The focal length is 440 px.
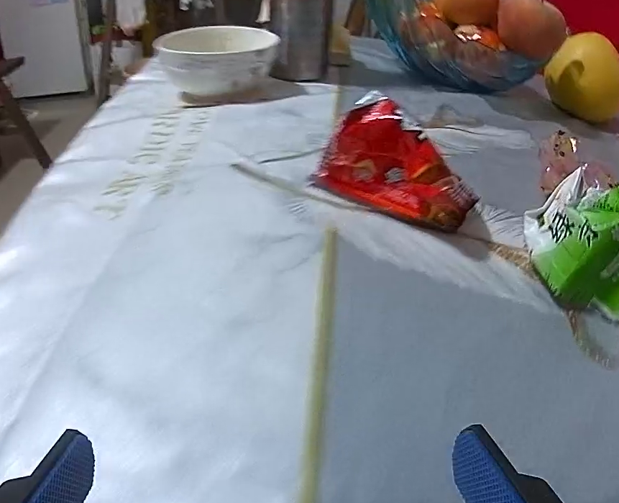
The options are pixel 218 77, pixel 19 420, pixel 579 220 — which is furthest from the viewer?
pixel 218 77

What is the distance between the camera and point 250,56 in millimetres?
313

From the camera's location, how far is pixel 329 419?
14.9 centimetres

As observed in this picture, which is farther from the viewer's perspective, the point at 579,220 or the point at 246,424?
the point at 579,220

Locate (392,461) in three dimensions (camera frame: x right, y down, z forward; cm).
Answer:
(3.0, 7.1, 13.9)

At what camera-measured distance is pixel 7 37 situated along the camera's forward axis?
64.00 inches

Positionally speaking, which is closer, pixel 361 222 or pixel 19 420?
pixel 19 420

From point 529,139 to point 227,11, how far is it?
1599 millimetres

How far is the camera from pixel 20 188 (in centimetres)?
129.7

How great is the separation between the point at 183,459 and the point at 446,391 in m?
0.10

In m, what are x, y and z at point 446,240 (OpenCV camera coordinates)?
(0.074, -0.007, 0.234)

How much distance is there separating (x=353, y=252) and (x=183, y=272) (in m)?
0.08

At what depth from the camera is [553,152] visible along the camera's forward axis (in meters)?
0.29

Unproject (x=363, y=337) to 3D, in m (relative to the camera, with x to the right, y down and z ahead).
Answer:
(0.022, 0.035, 0.179)

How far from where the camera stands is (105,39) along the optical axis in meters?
1.57

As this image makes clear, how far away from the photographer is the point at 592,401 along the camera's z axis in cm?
16.3

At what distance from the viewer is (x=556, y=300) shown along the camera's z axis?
210 millimetres

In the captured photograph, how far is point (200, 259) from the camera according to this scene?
0.671 ft

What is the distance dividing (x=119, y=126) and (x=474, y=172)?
0.859 ft

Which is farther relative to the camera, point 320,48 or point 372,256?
point 320,48

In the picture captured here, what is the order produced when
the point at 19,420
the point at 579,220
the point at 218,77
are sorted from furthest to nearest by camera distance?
the point at 218,77 > the point at 579,220 > the point at 19,420

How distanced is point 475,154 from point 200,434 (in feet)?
0.92
